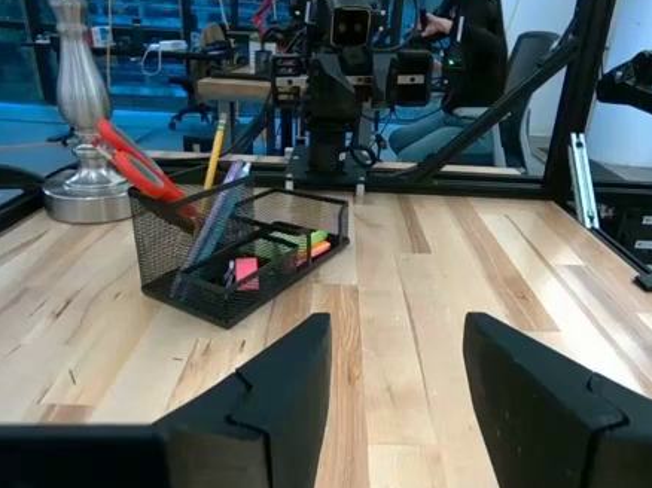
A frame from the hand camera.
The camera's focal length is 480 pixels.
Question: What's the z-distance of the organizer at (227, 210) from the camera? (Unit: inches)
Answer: I'd say 17.4 inches.

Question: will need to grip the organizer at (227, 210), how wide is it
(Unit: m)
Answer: Somewhere near 0.170 meters.

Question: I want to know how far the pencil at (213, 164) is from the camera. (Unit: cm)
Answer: Roughly 48.0 centimeters from the viewpoint.

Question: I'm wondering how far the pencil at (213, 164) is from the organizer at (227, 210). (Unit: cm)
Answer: 6.7 centimeters or so.

